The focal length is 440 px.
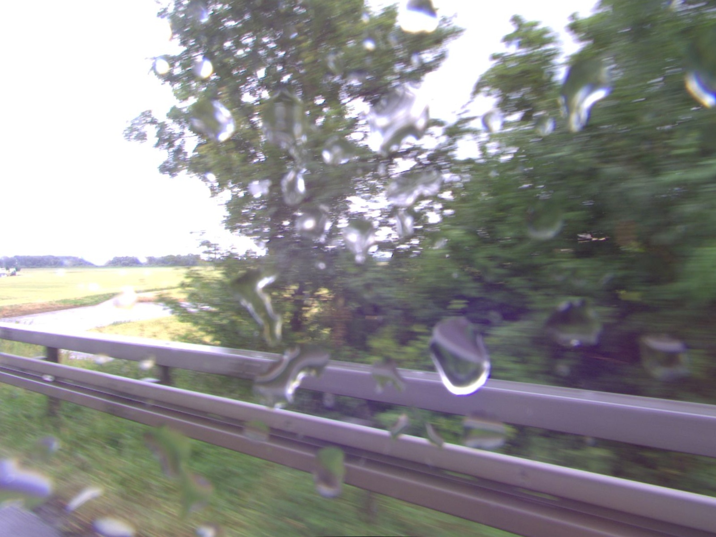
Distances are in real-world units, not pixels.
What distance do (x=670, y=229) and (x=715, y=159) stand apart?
762 mm

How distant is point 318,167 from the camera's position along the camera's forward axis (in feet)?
16.7

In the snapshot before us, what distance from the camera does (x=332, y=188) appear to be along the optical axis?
5.79 m

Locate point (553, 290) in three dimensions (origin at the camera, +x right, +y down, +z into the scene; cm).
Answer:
(212, 23, 470)

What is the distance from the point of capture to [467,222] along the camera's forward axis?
16.5ft

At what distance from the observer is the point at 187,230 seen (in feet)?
18.2

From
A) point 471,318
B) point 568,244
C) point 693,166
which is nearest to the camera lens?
point 693,166

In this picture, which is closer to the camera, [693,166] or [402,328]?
[693,166]

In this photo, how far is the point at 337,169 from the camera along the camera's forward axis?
4966 mm

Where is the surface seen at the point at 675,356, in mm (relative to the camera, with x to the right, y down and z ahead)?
(2726, 730, 3713)

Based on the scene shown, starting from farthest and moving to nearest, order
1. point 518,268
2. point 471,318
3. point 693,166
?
1. point 471,318
2. point 518,268
3. point 693,166

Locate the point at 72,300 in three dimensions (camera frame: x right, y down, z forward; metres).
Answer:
(-43.82, 4.75, 68.24)

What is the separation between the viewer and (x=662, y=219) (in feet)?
12.4

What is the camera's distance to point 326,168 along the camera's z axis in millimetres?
5010

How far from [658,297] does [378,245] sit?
3.09 m

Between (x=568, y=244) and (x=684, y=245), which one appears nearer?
(x=684, y=245)

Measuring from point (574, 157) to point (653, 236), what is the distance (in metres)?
0.91

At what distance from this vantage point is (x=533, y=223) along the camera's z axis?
456 cm

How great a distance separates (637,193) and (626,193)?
0.57 feet

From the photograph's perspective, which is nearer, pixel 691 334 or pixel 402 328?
pixel 691 334

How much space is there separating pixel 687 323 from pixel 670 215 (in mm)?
879

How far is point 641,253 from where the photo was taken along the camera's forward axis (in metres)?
4.24

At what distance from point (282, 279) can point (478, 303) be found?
2.38m
